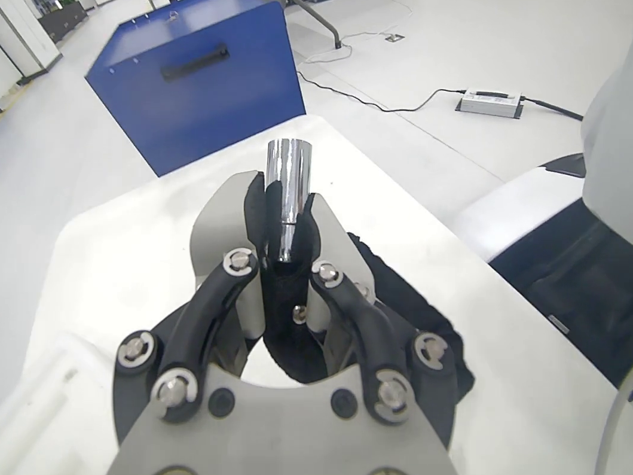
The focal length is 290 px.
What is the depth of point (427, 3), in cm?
266.4
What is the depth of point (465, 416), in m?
0.227
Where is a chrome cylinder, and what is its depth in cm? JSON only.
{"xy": [286, 191], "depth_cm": 12.4}
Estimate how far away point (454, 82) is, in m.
1.691
